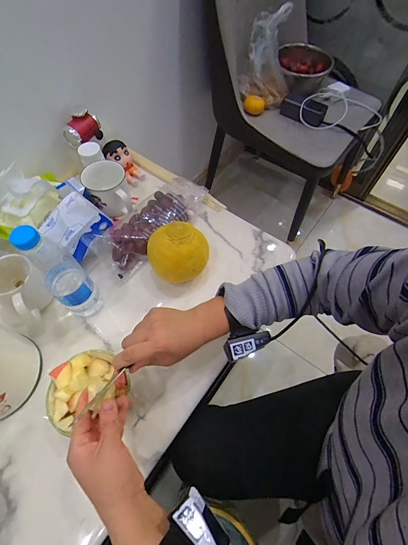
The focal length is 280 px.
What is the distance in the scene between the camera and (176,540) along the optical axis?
0.943 feet

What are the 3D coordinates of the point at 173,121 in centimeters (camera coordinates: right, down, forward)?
(-11.3, -55.4, 104.0)

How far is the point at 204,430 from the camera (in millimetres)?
500

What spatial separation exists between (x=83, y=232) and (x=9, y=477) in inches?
15.30

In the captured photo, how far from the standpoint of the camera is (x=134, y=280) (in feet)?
1.87

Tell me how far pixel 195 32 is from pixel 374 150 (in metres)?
0.79

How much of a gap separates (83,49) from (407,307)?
1.19 m

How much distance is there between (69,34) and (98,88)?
0.532 feet

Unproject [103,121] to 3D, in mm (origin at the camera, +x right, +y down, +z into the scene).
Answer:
(-400, -601, 1128)

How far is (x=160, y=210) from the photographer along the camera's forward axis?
0.60 m

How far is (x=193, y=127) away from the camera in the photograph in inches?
41.33

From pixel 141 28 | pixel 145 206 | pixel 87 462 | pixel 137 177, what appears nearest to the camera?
pixel 87 462

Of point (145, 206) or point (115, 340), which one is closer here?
point (115, 340)

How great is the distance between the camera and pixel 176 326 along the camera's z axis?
0.39 metres

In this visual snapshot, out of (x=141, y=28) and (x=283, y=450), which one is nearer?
(x=283, y=450)

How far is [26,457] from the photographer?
0.42 meters

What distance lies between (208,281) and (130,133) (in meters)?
0.85

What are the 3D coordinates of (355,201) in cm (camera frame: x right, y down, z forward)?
(68.7, -32.1, 128.6)

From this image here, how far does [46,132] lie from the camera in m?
0.62

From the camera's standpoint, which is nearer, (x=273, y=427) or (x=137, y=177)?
(x=273, y=427)

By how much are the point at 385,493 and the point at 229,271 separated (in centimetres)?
40.2

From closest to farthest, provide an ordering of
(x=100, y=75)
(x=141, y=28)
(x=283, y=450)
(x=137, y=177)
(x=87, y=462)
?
(x=87, y=462) < (x=283, y=450) < (x=137, y=177) < (x=141, y=28) < (x=100, y=75)

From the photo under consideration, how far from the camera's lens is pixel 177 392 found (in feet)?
1.55
